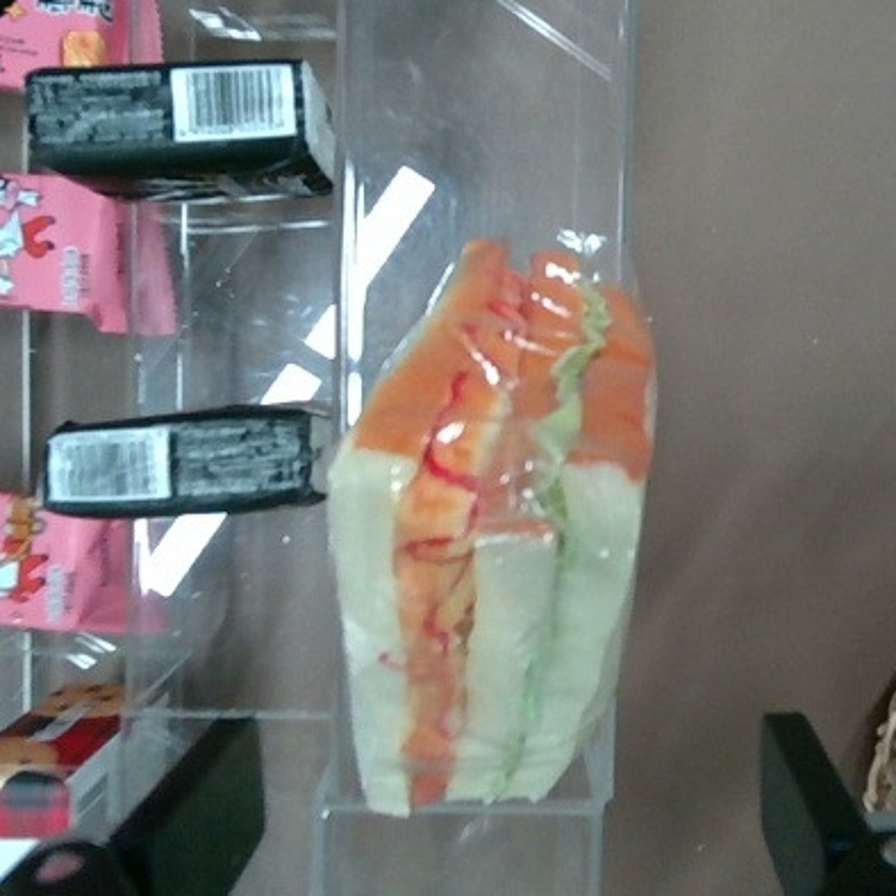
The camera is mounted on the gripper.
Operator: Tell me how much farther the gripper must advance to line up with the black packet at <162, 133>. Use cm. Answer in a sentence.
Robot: The remaining forward travel before the fingers are even with the black packet at <162, 133> is 9.3 cm.
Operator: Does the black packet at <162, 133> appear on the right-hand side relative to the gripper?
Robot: no
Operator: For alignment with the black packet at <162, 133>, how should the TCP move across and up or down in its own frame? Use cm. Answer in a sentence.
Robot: To center the black packet at <162, 133> on the tool axis, the gripper moves 10.1 cm to the left and 12.0 cm up.
